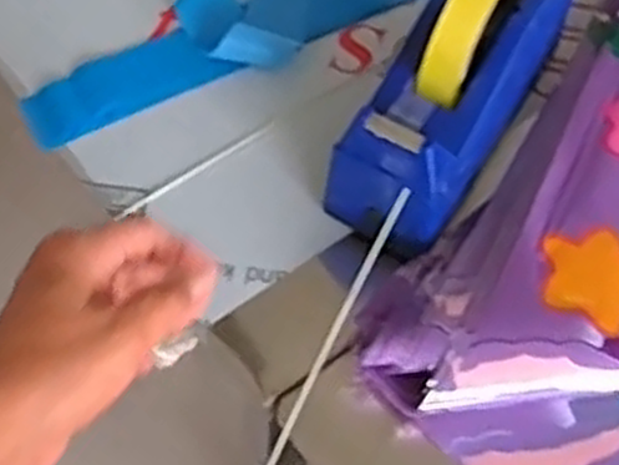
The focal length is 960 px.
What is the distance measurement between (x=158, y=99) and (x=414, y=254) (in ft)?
0.656

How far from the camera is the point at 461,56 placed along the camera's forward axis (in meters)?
0.530

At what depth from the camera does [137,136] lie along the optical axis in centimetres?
60.8

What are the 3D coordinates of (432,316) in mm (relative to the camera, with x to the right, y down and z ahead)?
(65, 44, 509)

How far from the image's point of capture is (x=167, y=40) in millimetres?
648

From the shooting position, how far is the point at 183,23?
656mm

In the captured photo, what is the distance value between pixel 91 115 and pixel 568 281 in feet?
1.027

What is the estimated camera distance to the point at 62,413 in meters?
0.347

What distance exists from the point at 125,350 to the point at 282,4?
1.242 ft

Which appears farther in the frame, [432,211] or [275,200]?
[275,200]

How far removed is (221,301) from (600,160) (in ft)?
0.771

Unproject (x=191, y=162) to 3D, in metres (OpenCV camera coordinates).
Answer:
(-0.075, -0.044, 0.601)

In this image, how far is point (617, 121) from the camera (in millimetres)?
569

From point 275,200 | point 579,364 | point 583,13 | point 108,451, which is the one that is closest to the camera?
point 579,364

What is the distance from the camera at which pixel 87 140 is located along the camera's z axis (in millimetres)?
604

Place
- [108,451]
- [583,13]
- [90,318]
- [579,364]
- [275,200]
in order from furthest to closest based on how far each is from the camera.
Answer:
[108,451] > [583,13] > [275,200] > [579,364] > [90,318]

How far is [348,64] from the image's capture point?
0.649 m

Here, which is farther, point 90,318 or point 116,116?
point 116,116

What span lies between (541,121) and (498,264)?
0.391 ft

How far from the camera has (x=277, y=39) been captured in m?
0.633

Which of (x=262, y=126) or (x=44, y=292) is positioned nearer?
(x=44, y=292)

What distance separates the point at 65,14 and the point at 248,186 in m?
0.189

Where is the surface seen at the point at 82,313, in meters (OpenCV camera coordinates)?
(-0.084, 0.030, 0.354)
